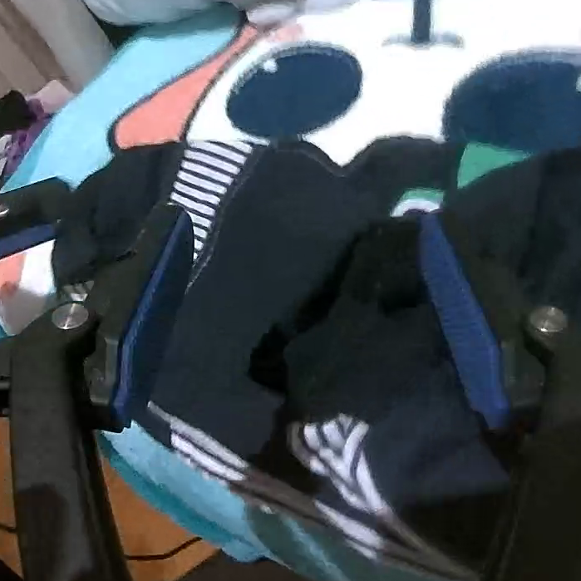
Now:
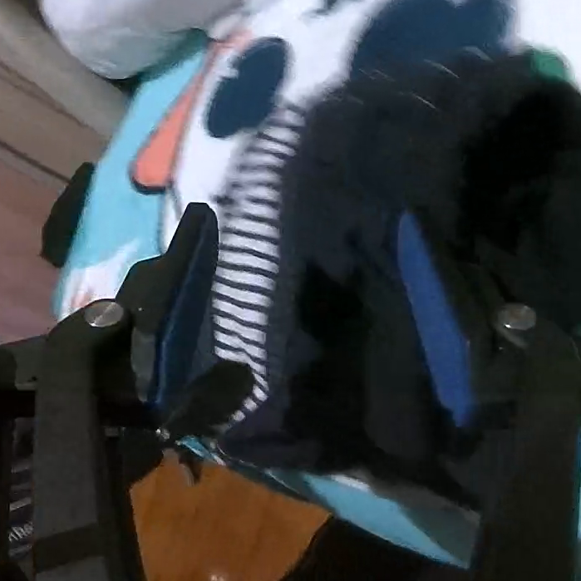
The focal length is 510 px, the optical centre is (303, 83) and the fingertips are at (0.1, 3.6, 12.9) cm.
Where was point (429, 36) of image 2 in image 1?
[559, 116]
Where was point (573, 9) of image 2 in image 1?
out of view
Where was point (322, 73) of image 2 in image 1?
[399, 107]
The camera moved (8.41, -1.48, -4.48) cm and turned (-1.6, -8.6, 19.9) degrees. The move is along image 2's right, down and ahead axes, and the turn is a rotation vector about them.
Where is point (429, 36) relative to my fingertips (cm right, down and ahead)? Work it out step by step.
In image 1: (559, 116)
Lens distortion: too large to triangulate
Estimated depth ≈ 23.9 cm
Right of the camera ≈ 6.1 cm
Down from the camera ≈ -2.3 cm
From the fingertips = (right, down, depth) - fingertips = (6.1, -2.3, 23.9) - (0.1, 3.6, 12.9) = (6.0, -5.9, 11.0) cm
Between the fingers? no
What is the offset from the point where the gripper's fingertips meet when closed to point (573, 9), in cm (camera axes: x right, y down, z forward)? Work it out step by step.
In image 1: out of view, so can't triangulate
Estimated depth ≈ 17.6 cm
Right of the camera ≈ 10.4 cm
Down from the camera ≈ -2.8 cm
From the fingertips = (right, down, depth) - fingertips = (10.4, -2.8, 17.6) - (0.1, 3.6, 12.9) = (10.3, -6.4, 4.7) cm
Between the fingers? no
